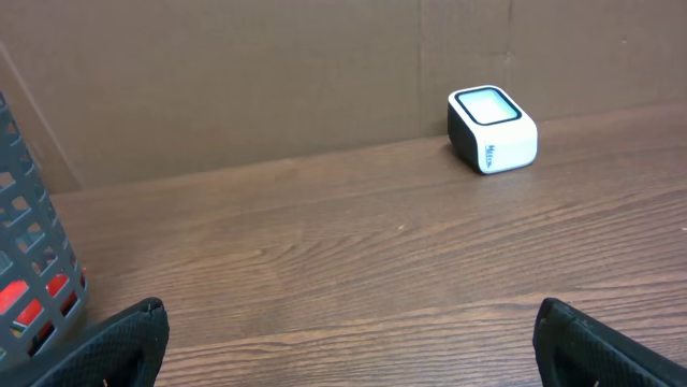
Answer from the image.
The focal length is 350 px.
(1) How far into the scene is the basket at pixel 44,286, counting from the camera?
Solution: 26.1 centimetres
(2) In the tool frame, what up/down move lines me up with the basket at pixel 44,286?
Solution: 10.6 centimetres down
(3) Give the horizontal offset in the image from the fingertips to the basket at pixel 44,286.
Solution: 22.7 centimetres left
